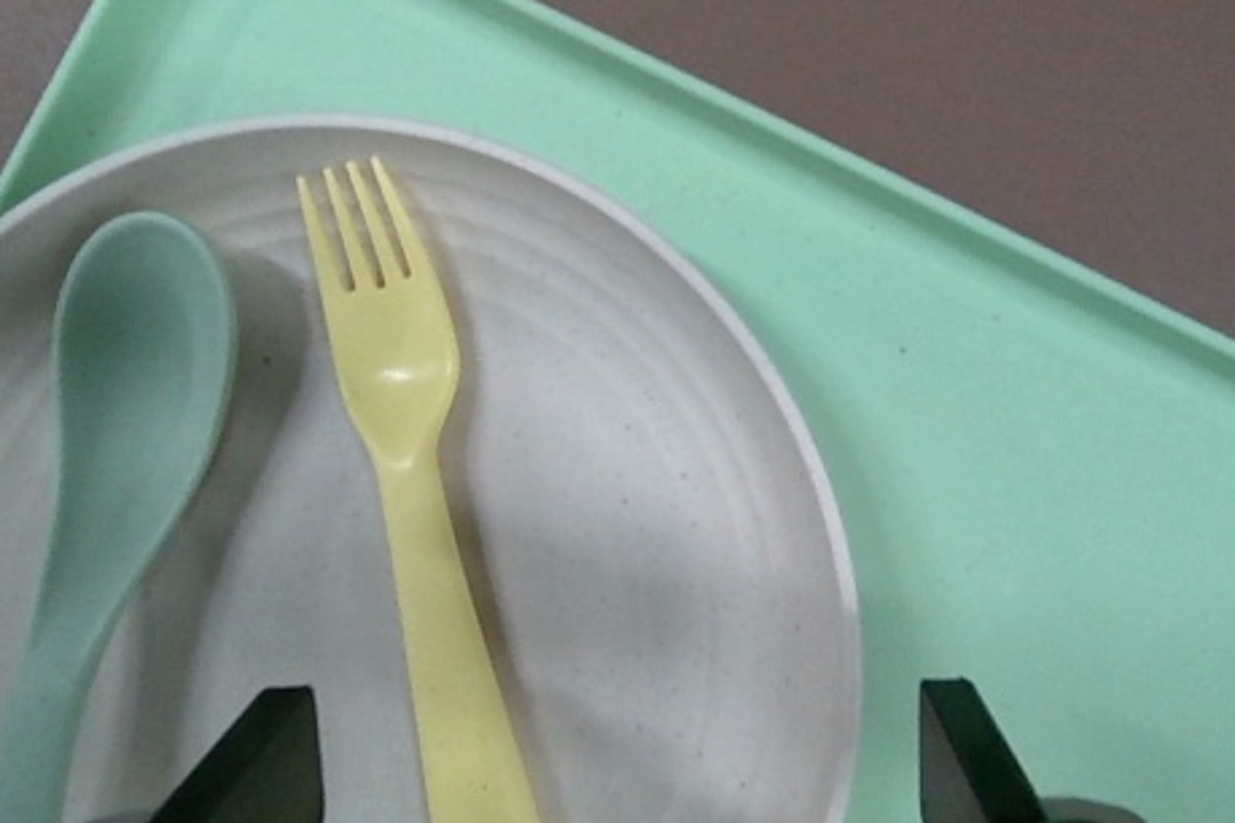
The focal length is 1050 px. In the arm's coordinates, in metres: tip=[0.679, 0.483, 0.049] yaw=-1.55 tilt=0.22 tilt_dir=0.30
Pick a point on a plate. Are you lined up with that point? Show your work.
Plate: pixel (644, 512)
Where the gripper would land: (646, 651)
Error right in the image ≈ 0.001 m
Error up in the image ≈ 0.028 m
Image right, in the arm's axes = (cos(yaw), sin(yaw)) = (cos(-1.55), sin(-1.55)) = (0.021, -1.000)
Image up, in the arm's axes = (-sin(yaw), cos(yaw)) = (1.000, 0.021)
Move = error right × image right + error up × image up = 0.001 × (0.021, -1.000) + 0.028 × (1.000, 0.021) = (0.028, 0.000) m
Goal = tip + move = (0.679, 0.483) + (0.028, 0.000) = (0.707, 0.483) m
Length of the move = √(0.028² + 0.000²) = 0.028 m
Lined up (within 0.02 m)? 0.028 ≥ 0.02, so no
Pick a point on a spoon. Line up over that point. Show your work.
Spoon: pixel (149, 307)
Where the gripper would land: (646, 651)
Error right in the image ≈ -0.088 m
Error up in the image ≈ 0.067 m
Image right, in the arm's axes = (cos(yaw), sin(yaw)) = (cos(-1.55), sin(-1.55)) = (0.021, -1.000)
Image up, in the arm's axes = (-sin(yaw), cos(yaw)) = (1.000, 0.021)
Move = error right × image right + error up × image up = -0.088 × (0.021, -1.000) + 0.067 × (1.000, 0.021) = (0.065, 0.089) m
Goal = tip + move = (0.679, 0.483) + (0.065, 0.089) = (0.744, 0.572) m
Length of the move = √(0.065² + 0.089²) = 0.110 m
Lined up before the move (within 0.02 m)? 0.110 ≥ 0.02, so no
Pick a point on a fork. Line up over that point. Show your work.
Fork: pixel (388, 310)
Where the gripper would land: (646, 651)
Error right in the image ≈ -0.046 m
Error up in the image ≈ 0.067 m
Image right, in the arm's axes = (cos(yaw), sin(yaw)) = (cos(-1.55), sin(-1.55)) = (0.021, -1.000)
Image up, in the arm's axes = (-sin(yaw), cos(yaw)) = (1.000, 0.021)
Move = error right × image right + error up × image up = -0.046 × (0.021, -1.000) + 0.067 × (1.000, 0.021) = (0.066, 0.047) m
Goal = tip + move = (0.679, 0.483) + (0.066, 0.047) = (0.745, 0.530) m
Length of the move = √(0.066² + 0.047²) = 0.081 m
Lined up before the move (within 0.02 m)? 0.081 ≥ 0.02, so no
